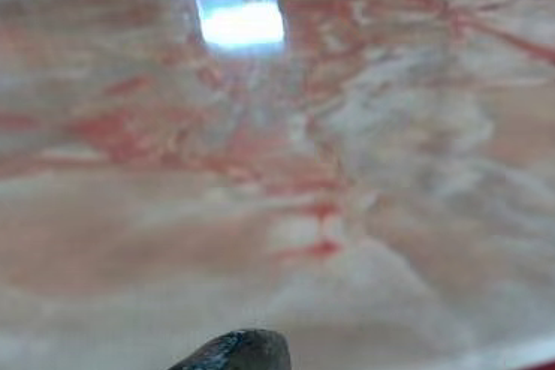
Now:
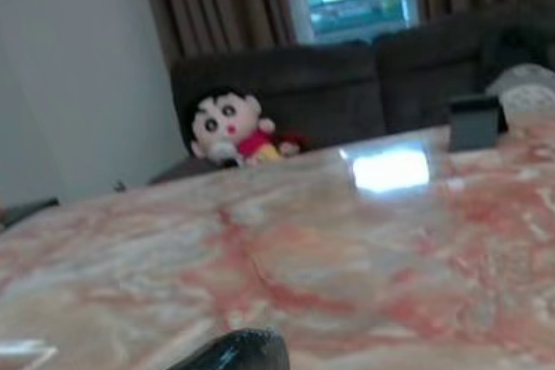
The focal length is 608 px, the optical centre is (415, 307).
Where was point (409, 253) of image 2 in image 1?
[150, 61]
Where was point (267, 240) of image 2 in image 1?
out of view
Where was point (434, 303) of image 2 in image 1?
[153, 119]
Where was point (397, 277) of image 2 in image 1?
[117, 88]
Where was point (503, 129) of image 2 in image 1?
out of view
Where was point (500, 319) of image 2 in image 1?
[234, 139]
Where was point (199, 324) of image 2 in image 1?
out of view
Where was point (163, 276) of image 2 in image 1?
out of view
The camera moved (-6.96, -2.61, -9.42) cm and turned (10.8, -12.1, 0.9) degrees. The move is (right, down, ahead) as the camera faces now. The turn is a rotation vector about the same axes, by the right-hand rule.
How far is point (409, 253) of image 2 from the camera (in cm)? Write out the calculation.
In image 1: (150, 61)
Lens distortion: small
Corrected for the turn = (150, 61) rotated by (-10.8, 12.1, -0.9) degrees = (299, 200)
Disparity in x = 299 - 409 = -110 px
Pixels from centre = 299 - 415 = -116 px
Depth = (focal length × move right - pixels from centre × move ahead) / disparity = (608 × (-6.96) - (-116) × (-9.42)) / (-110) = (-4231.68 - 1092.72) / (-110) = -5324.4 / (-110) = 48.4 cm
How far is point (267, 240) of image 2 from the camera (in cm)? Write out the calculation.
In image 1: out of view, so can't triangulate
Depth by eye ≈ 57.2 cm
